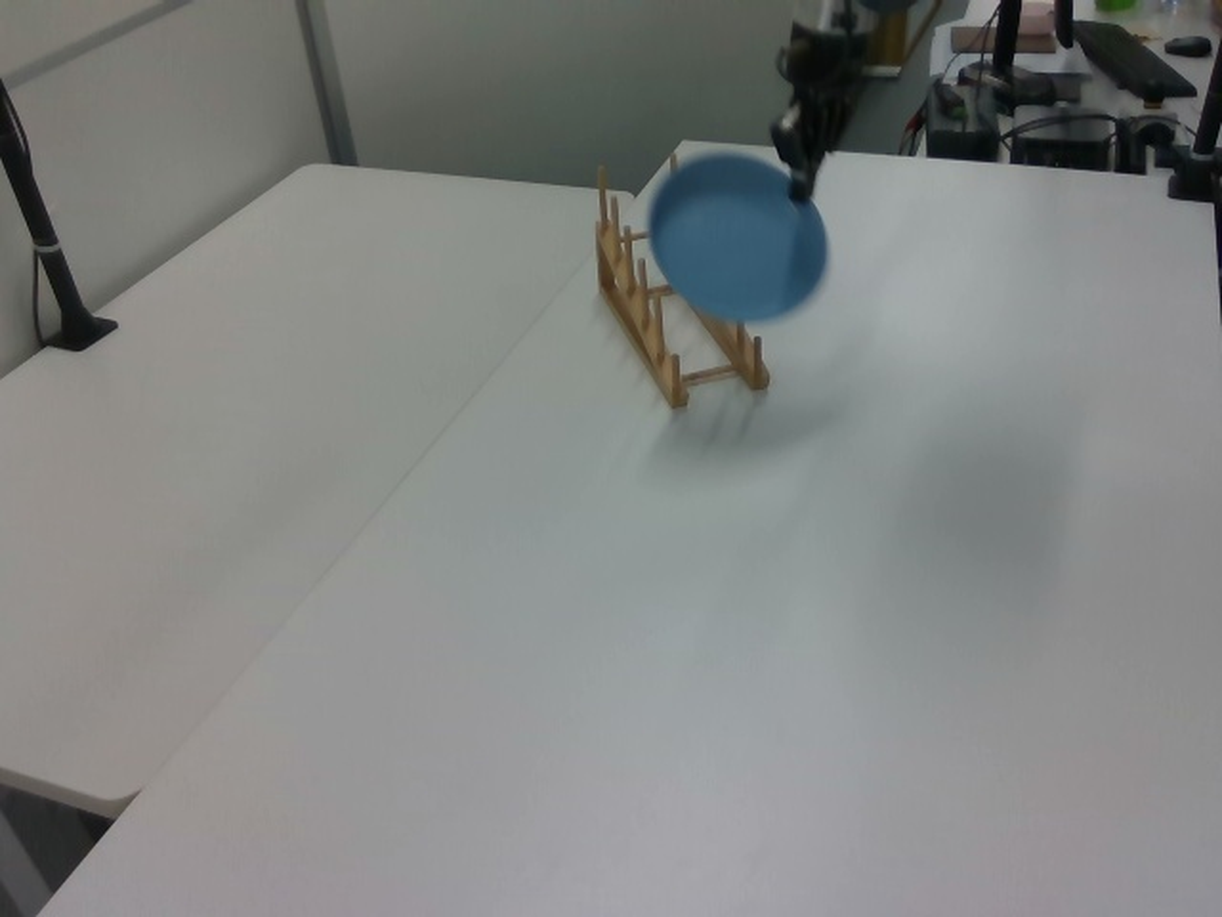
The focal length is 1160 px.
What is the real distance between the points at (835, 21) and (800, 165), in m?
0.147
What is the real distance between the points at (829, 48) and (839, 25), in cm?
2.5
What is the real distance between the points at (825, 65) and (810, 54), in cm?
1.9
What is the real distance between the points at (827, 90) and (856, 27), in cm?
6.5
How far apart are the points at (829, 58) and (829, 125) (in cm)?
8.6
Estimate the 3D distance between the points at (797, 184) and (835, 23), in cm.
17.8
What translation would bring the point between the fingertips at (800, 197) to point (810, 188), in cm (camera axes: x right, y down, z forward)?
0.7, -0.6, -1.7
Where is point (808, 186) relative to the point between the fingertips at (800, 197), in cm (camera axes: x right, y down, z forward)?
0.4, -0.7, -2.2
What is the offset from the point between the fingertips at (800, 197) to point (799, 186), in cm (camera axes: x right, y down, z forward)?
-0.6, -0.7, -2.4
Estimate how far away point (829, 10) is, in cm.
108.8
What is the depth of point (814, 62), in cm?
112.7
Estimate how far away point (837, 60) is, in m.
1.122
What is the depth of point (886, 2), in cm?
97.4
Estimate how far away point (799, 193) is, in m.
1.229
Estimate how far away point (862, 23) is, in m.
1.100
